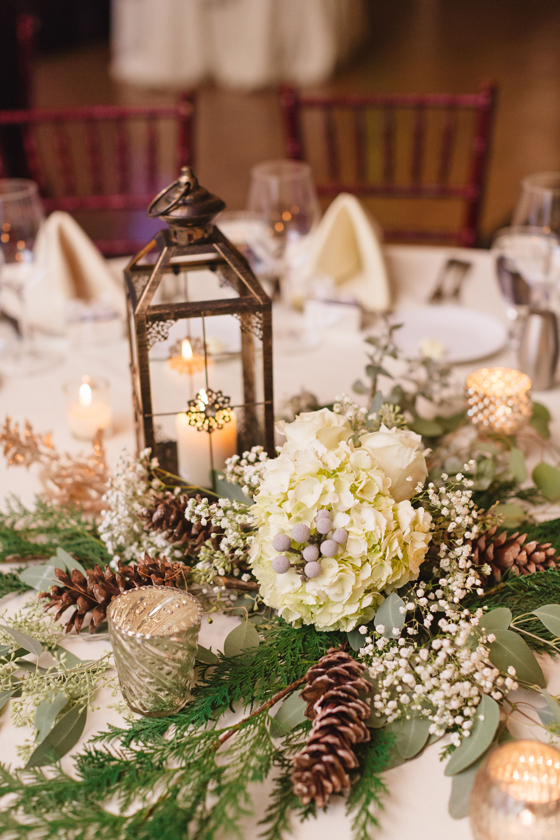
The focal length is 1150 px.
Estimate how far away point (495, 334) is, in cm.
131.5
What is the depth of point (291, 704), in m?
0.79
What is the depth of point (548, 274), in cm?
129.0
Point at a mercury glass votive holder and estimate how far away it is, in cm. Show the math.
Pixel: (155, 647)
Edge pixels: (154, 586), (155, 716)
Apparent span = sqrt((155 - 154)^2 + (716 - 586)^2) = 130 px
Actual span: about 8.7 cm
Depth = focal length * actual span / apparent span = 1150 * 8.7 / 130 = 77.0 cm
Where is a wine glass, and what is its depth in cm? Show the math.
Pixel: (284, 207)
Edge pixels: (281, 160), (281, 276)
Apparent span = 276 - 160 = 116 px
Actual span: about 13.2 cm
Depth = focal length * actual span / apparent span = 1150 * 13.2 / 116 = 130.9 cm
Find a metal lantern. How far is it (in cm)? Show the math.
Pixel: (198, 340)
Edge pixels: (183, 169), (208, 486)
Apparent span = sqrt((208 - 183)^2 + (486 - 169)^2) = 318 px
Actual span: about 25.9 cm
Depth = focal length * actual span / apparent span = 1150 * 25.9 / 318 = 93.7 cm
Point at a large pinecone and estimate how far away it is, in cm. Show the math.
Pixel: (332, 726)
Edge pixels: (318, 806), (343, 651)
Apparent span = sqrt((343 - 318)^2 + (806 - 651)^2) = 157 px
Actual span: about 10.2 cm
Depth = focal length * actual span / apparent span = 1150 * 10.2 / 157 = 74.7 cm
